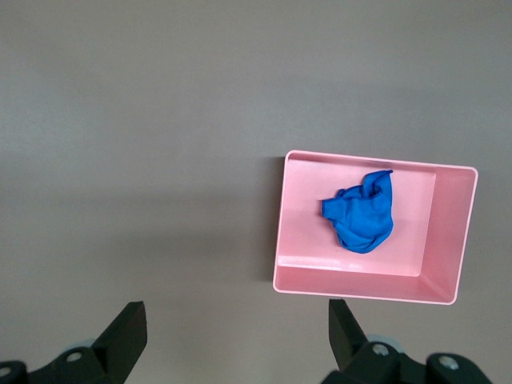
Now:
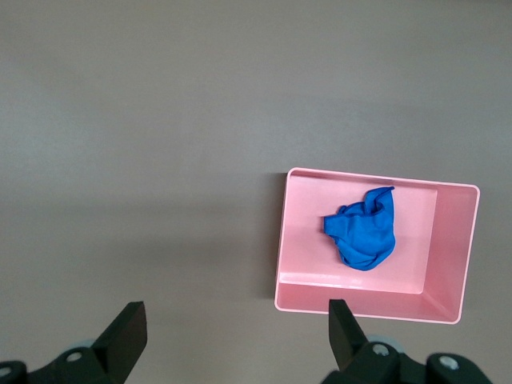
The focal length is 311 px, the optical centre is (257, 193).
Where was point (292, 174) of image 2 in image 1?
[290, 158]
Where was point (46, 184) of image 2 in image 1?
[44, 170]
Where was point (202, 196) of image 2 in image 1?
[201, 180]
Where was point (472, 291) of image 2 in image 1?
[469, 273]
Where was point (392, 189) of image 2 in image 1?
[390, 172]
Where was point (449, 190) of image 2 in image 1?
[447, 173]
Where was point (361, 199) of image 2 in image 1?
[359, 182]
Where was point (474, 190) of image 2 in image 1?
[473, 172]
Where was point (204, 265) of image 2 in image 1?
[203, 249]
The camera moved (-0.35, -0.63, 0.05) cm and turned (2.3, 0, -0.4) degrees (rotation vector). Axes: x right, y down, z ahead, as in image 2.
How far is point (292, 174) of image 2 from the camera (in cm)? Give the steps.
Same point in image 1: (290, 158)
Lens distortion: small
Corrected for the turn = (290, 158) rotated by (-2.3, 0, 0.4) degrees = (290, 171)
Disparity in y = 171 - 174 = -3 px, too small to triangulate
Depth ~ 60.1 cm
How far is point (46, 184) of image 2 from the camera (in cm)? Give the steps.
Same point in image 1: (44, 170)
Lens distortion: small
Corrected for the turn = (44, 170) rotated by (-2.3, 0, 0.4) degrees = (45, 181)
Disparity in y = 181 - 184 = -3 px, too small to triangulate
Depth ~ 59.9 cm
